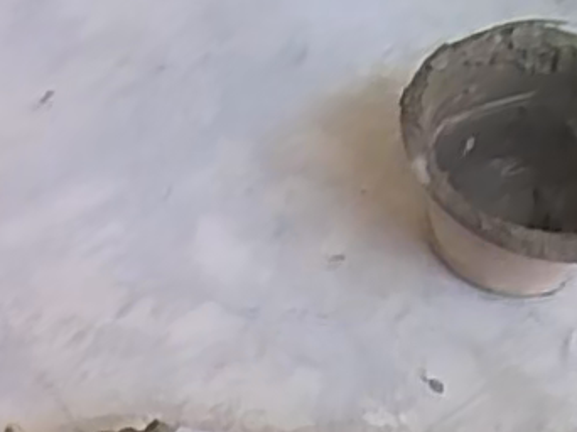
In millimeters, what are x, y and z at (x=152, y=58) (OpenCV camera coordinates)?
(-148, -172, 1098)

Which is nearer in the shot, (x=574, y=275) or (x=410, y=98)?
(x=410, y=98)

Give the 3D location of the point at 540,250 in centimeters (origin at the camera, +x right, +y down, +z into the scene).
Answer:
(20.1, 2.8, 80.6)

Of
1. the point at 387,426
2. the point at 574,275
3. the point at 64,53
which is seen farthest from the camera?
the point at 64,53

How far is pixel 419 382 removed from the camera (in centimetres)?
89.4

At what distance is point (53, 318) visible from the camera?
0.902m

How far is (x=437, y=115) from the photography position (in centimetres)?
90.4

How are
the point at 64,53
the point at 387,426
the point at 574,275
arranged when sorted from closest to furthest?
1. the point at 387,426
2. the point at 574,275
3. the point at 64,53

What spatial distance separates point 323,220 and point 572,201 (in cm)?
24.2

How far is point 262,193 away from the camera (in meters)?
0.998

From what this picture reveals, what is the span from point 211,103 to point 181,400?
34.6 cm

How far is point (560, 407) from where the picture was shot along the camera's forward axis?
88.8cm

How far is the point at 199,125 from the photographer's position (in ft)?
3.444

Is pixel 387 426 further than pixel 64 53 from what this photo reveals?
No

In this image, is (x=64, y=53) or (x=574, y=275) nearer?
(x=574, y=275)

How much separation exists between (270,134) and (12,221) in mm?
273

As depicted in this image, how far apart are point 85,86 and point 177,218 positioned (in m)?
0.189

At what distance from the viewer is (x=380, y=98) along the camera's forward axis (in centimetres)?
106.0

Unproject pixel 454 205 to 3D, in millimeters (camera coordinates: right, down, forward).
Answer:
(136, -9, 827)

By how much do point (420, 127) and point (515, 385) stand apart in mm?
249

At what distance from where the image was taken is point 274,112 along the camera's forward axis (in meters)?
1.060

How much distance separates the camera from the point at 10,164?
3.333 ft

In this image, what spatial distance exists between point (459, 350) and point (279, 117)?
1.015ft
